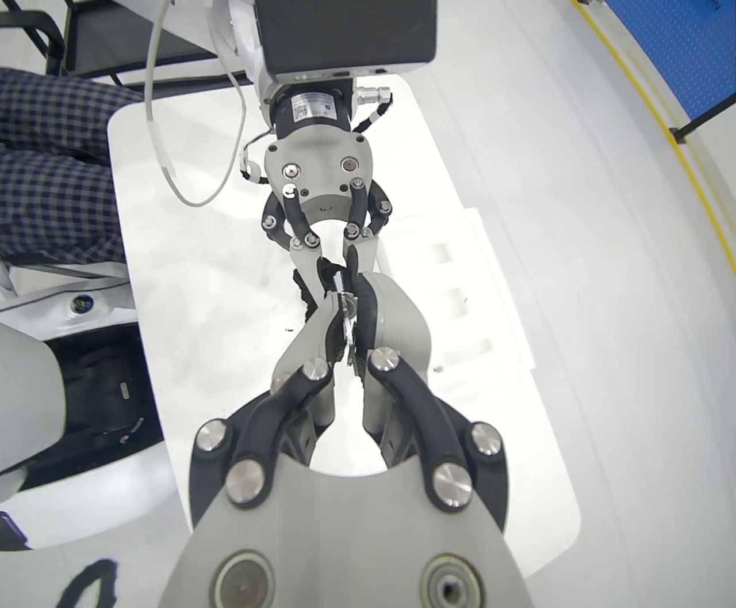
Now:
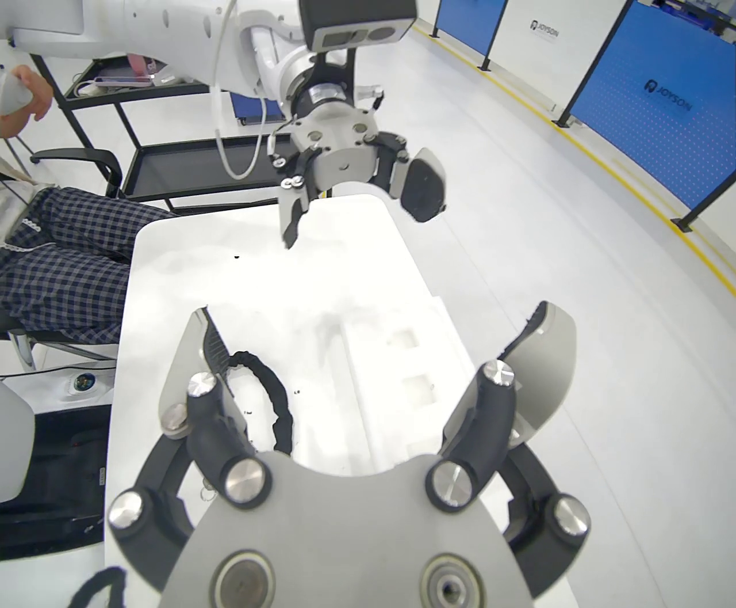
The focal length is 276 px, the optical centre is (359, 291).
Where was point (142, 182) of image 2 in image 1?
[83, 51]
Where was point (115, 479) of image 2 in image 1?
[167, 401]
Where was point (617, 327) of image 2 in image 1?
[599, 236]
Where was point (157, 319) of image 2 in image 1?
[164, 234]
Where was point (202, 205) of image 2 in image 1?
[156, 81]
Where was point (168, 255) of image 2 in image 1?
[155, 153]
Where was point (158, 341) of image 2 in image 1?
[173, 260]
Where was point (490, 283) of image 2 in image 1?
[489, 186]
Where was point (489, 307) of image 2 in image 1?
[486, 212]
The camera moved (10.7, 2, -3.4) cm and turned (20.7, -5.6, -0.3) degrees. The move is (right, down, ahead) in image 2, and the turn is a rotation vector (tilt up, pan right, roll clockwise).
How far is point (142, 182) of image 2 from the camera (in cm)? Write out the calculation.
Same point in image 1: (83, 51)
Lens distortion: too large to triangulate
Estimated depth ≈ 100.9 cm
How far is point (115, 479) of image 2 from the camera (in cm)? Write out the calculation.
Same point in image 1: (167, 401)
Lens distortion: too large to triangulate
Estimated depth ≈ 36.7 cm
